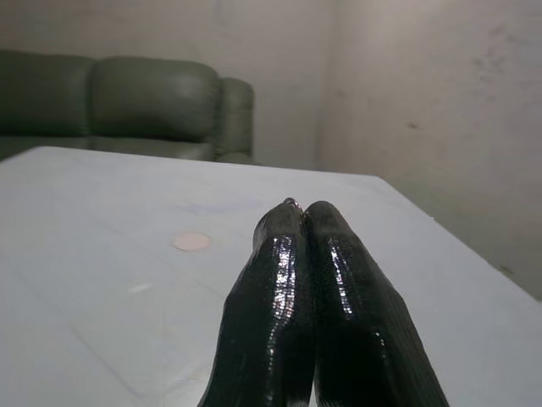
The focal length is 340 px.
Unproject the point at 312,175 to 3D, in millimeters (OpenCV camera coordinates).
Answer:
(100, -52, 811)

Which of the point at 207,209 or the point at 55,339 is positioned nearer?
the point at 55,339

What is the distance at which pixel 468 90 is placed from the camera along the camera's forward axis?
2.456ft

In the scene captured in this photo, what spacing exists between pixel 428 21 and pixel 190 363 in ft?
3.04

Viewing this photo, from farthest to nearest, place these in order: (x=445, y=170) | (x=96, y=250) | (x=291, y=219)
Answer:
(x=445, y=170)
(x=96, y=250)
(x=291, y=219)

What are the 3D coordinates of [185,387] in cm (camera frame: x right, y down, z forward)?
(-5.6, 12.7, 23.3)

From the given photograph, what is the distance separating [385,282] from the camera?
0.220ft

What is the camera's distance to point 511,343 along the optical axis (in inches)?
12.19

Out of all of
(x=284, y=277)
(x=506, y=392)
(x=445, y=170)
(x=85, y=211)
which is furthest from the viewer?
(x=445, y=170)

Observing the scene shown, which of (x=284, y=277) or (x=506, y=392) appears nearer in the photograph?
(x=284, y=277)

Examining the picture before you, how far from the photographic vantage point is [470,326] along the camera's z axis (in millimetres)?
326

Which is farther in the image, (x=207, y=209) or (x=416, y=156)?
(x=416, y=156)

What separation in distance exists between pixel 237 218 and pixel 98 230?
0.18 meters

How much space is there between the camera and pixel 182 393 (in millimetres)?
228

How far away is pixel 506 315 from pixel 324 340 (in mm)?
378

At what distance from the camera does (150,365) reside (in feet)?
0.81

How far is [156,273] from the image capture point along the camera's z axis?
0.36m

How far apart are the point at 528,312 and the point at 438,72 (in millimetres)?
624

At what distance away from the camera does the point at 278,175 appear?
0.82m

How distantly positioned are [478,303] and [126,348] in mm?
343

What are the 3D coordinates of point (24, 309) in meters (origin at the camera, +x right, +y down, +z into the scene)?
(-0.199, 0.092, 0.286)

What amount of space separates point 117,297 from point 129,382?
0.10 m

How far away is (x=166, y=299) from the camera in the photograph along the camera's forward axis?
31.7 cm
